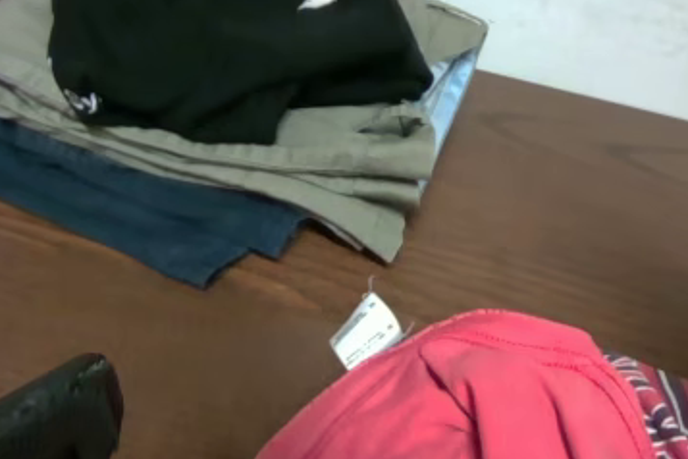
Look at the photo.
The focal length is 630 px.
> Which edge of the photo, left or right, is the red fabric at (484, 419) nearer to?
Right.
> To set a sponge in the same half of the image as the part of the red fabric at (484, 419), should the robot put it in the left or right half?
Right.
